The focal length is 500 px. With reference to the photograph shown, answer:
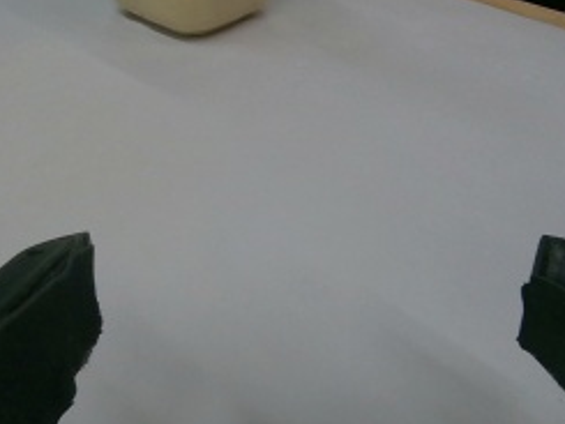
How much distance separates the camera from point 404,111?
26.5 centimetres

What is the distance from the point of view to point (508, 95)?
288 millimetres

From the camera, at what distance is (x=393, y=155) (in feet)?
0.772

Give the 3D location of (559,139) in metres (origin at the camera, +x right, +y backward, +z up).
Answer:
(0.138, -0.258, 0.036)

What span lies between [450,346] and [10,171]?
182mm

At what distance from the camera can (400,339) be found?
16.0cm

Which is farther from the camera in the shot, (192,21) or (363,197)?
(192,21)

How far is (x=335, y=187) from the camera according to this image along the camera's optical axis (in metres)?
0.215

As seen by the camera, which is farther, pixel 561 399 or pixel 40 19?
pixel 40 19

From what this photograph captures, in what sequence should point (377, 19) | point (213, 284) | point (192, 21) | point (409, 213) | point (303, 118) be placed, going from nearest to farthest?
1. point (213, 284)
2. point (409, 213)
3. point (303, 118)
4. point (192, 21)
5. point (377, 19)

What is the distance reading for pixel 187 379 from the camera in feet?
0.469

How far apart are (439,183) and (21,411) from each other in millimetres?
194

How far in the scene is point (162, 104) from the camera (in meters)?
0.251

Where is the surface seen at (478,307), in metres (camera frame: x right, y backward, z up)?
(0.066, -0.173, -0.033)

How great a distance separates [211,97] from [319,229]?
0.106 metres

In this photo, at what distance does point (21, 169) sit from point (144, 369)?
0.112 metres

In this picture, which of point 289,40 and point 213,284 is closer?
point 213,284

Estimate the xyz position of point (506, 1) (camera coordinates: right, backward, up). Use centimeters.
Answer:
(20.2, -47.0, 19.1)

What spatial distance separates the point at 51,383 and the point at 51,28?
0.968 ft

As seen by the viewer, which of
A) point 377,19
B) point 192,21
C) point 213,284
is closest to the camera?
point 213,284

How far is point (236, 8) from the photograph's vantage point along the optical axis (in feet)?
1.029

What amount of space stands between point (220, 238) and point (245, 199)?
0.024m

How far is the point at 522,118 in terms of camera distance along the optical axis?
0.269 m
